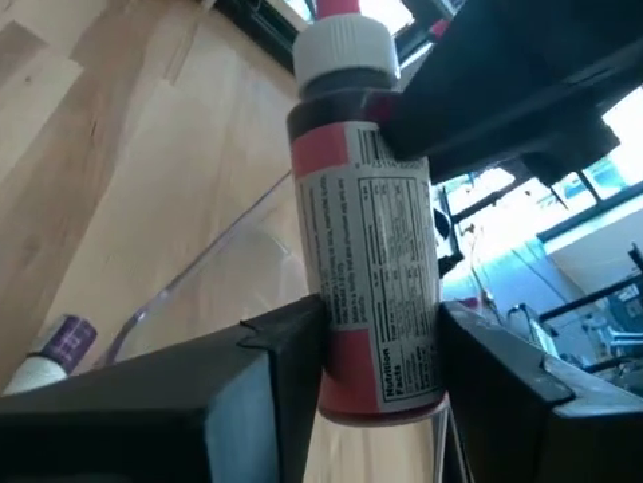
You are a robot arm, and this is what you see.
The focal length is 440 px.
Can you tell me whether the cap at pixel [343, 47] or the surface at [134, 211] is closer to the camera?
cap at pixel [343, 47]

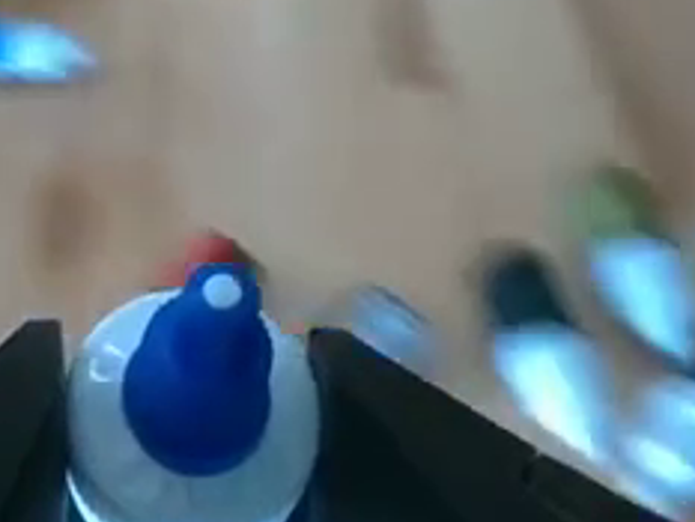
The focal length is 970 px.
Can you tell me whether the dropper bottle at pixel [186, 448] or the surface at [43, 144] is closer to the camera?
dropper bottle at pixel [186, 448]

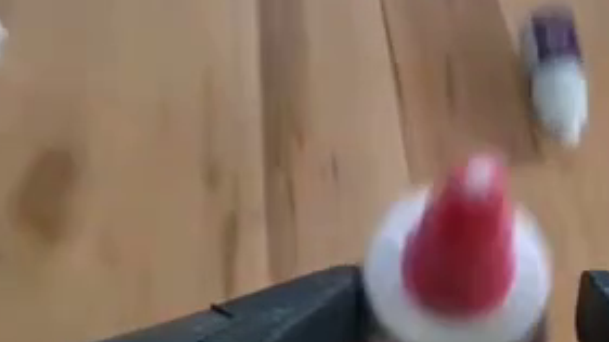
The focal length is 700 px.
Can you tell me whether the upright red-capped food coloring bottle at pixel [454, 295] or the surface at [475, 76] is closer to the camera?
upright red-capped food coloring bottle at pixel [454, 295]

